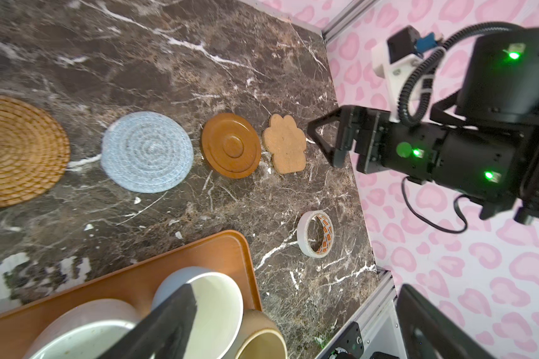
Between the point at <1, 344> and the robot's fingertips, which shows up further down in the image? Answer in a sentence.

The point at <1, 344> is further down in the image.

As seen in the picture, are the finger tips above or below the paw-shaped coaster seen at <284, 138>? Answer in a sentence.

In the picture, the finger tips are below the paw-shaped coaster seen at <284, 138>.

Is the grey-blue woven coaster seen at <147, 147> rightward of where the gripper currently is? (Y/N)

N

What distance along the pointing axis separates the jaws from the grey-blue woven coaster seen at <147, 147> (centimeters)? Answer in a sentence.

The axial distance from the jaws to the grey-blue woven coaster seen at <147, 147> is 21.5 centimeters.

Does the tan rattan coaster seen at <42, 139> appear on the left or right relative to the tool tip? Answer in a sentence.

Compared with the jaws, the tan rattan coaster seen at <42, 139> is off to the left.

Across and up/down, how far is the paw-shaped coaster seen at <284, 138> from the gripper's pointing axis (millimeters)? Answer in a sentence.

To center the paw-shaped coaster seen at <284, 138> on the tool axis, the gripper moves 16 millimeters to the left and 49 millimeters down.

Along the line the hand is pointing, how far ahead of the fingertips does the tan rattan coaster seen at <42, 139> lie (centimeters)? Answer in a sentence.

Only counting the approach direction, the tan rattan coaster seen at <42, 139> is forward of the fingertip plane by 16.2 centimeters.

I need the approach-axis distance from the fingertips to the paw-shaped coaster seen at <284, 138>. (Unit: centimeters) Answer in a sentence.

Projected onto the approach axis, the distance from the fingertips to the paw-shaped coaster seen at <284, 138> comes to 37.5 centimeters.

